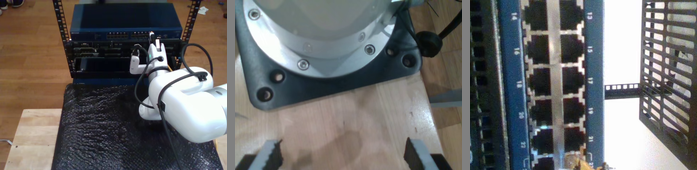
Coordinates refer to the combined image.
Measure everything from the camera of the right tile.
Please tell me the depth of the black vented box seen at (x=693, y=68) as seen from the camera. Roughly is fine.
Answer: 39 centimetres
Please tell me the depth of the spot at pixel (x=585, y=132) as seen from the camera. Roughly is fine.
Answer: 16 centimetres
Please tell me the depth of the spot at pixel (x=655, y=0) as seen from the camera. Roughly is fine.
Answer: 49 centimetres
